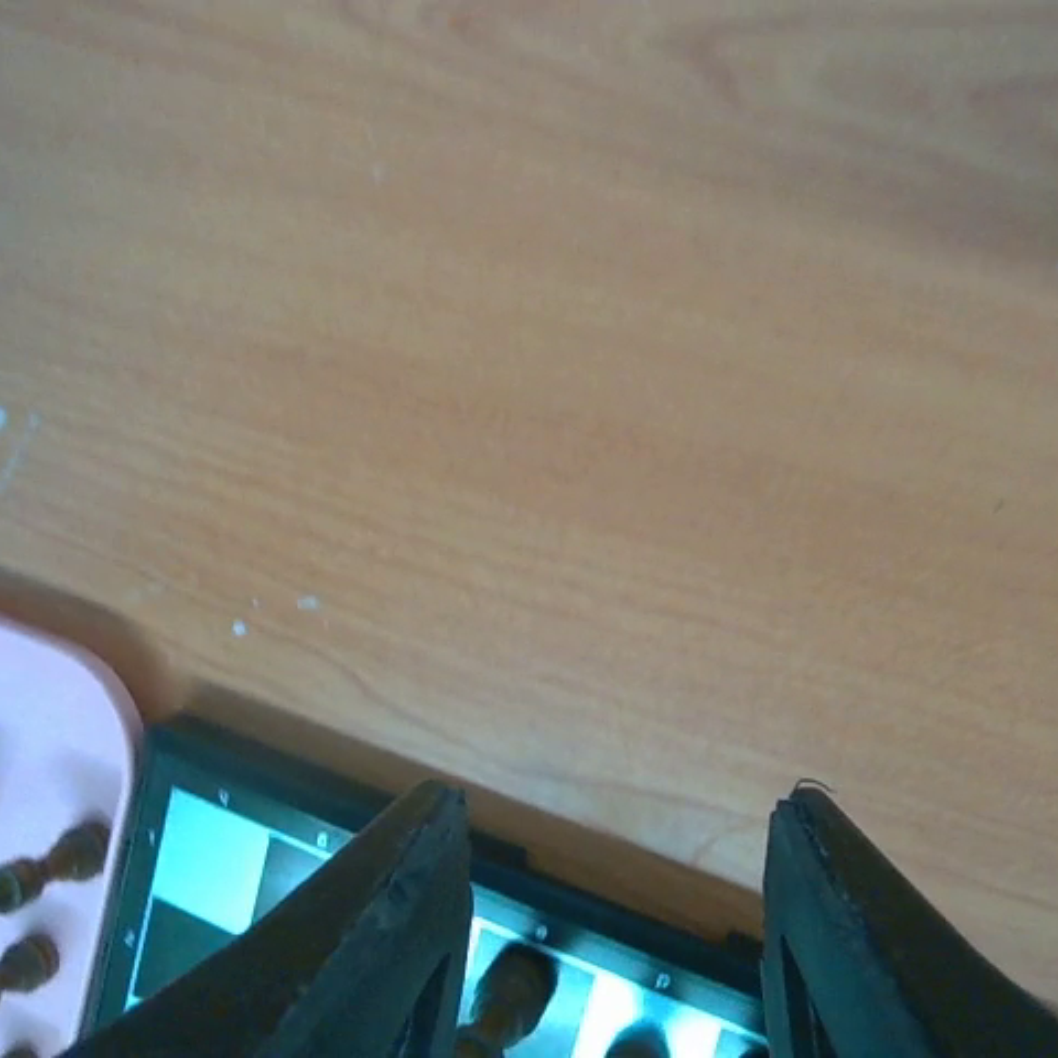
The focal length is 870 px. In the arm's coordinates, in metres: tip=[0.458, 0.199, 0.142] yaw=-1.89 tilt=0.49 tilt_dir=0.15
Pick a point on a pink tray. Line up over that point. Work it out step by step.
Pink tray: pixel (14, 710)
Spot straight below the gripper: (746, 659)
Offset right in the image ≈ -0.227 m
Offset up in the image ≈ -0.028 m
Image right, in the arm's axes = (cos(yaw), sin(yaw)) = (cos(-1.89), sin(-1.89)) = (-0.314, -0.949)
Image up, in the arm's axes = (-sin(yaw), cos(yaw)) = (0.949, -0.314)
Move = offset right · image right + offset up · image up = -0.227 · (-0.314, -0.949) + (-0.028) · (0.949, -0.314) = (0.045, 0.224) m
New position = tip + move = (0.458, 0.199) + (0.045, 0.224) = (0.503, 0.423) m
Length of the move = √(0.045² + 0.224²) = 0.228 m
Lined up already (within 0.02 m)? 0.228 ≥ 0.02, so no
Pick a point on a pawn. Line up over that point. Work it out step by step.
Pawn: pixel (14, 882)
Spot straight below the gripper: (746, 659)
Offset right in the image ≈ -0.193 m
Offset up in the image ≈ -0.066 m
Image right, in the arm's axes = (cos(yaw), sin(yaw)) = (cos(-1.89), sin(-1.89)) = (-0.314, -0.949)
Image up, in the arm's axes = (-sin(yaw), cos(yaw)) = (0.949, -0.314)
Move = offset right · image right + offset up · image up = -0.193 · (-0.314, -0.949) + (-0.066) · (0.949, -0.314) = (-0.002, 0.204) m
New position = tip + move = (0.458, 0.199) + (-0.002, 0.204) = (0.456, 0.403) m
Length of the move = √((-0.002)² + 0.204²) = 0.204 m
Lined up already (within 0.02 m)? 0.204 ≥ 0.02, so no
